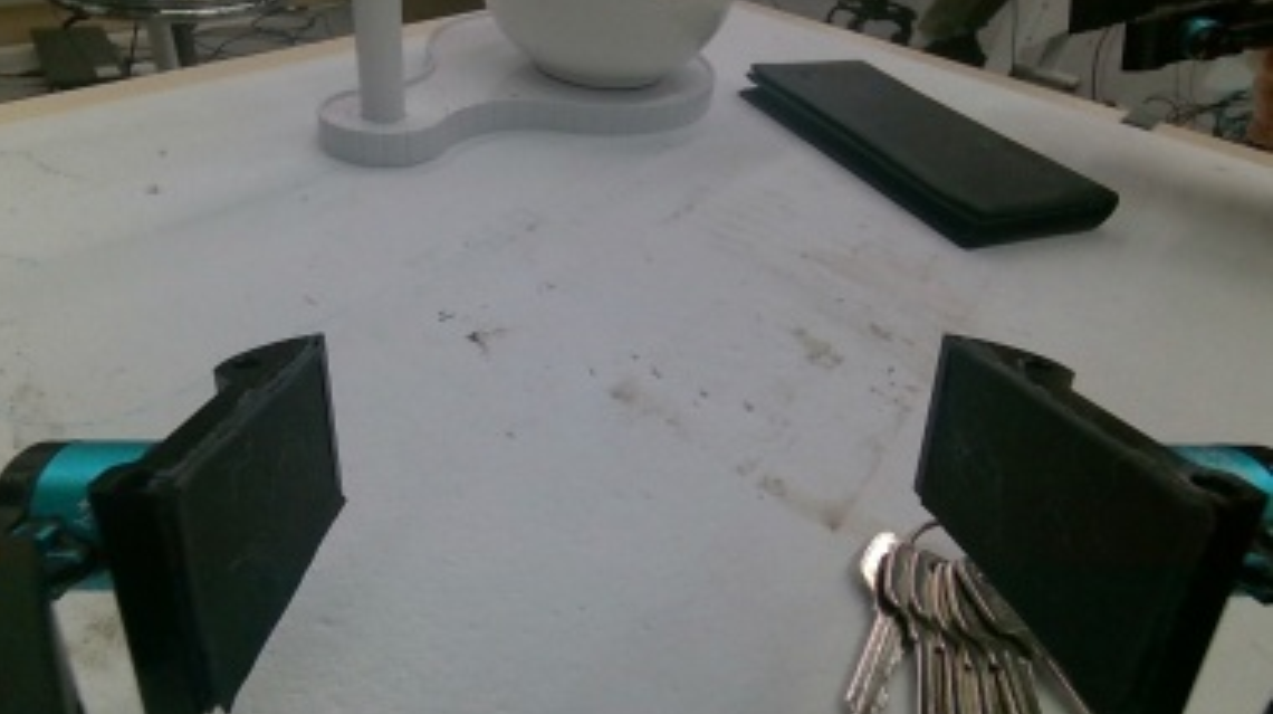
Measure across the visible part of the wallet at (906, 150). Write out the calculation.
True size ~ 19.3 cm
Edges: (751, 70), (1066, 233)
Apparent size = sqrt((1066 - 751)**2 + (233 - 70)**2) = 355 px
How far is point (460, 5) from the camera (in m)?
2.497
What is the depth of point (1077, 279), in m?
0.317
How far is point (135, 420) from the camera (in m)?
0.190
